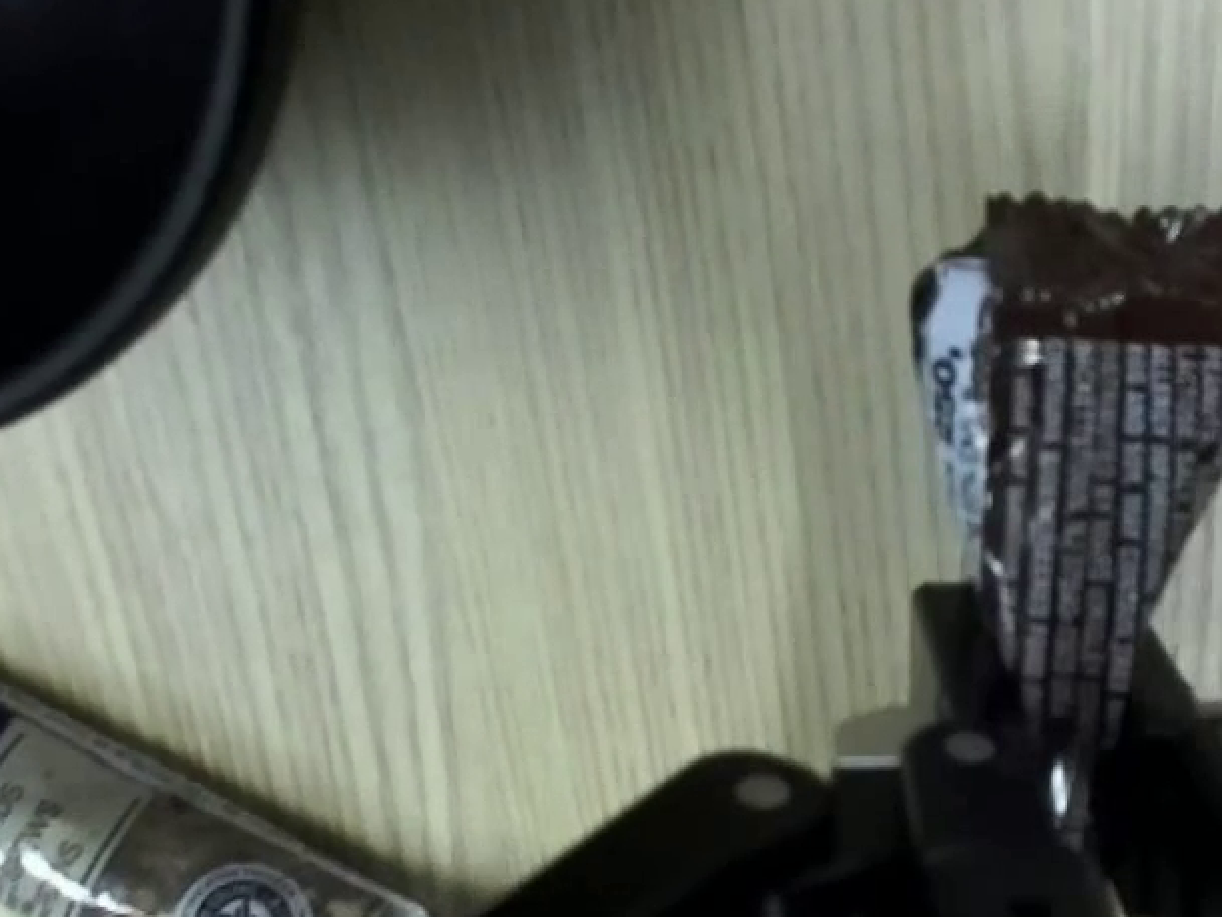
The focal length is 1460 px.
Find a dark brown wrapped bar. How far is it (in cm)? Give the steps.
Location: (1118, 422)
Edge pixels: (924, 389), (1204, 511)
Size in the image = √((1204 - 924)² + (511 - 389)²) = 305 px
Real size ≈ 2.8 cm
Depth = focal length × real size / size in the image = 1460 × 2.8 / 305 = 13.4 cm
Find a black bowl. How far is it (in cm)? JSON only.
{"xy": [163, 223], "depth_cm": 13.4}
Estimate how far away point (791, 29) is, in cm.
18.1
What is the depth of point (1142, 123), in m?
0.182
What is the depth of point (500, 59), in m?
0.186
